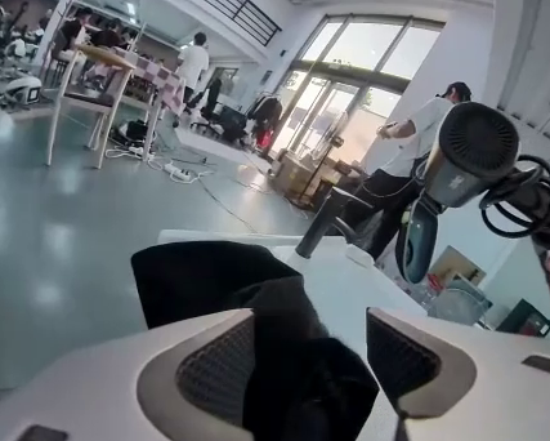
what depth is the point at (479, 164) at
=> I'd estimate 10 cm.
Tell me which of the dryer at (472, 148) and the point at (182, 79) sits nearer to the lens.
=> I'd say the dryer at (472, 148).
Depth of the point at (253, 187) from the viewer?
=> Depth: 241 cm.
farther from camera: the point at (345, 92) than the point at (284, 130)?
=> no
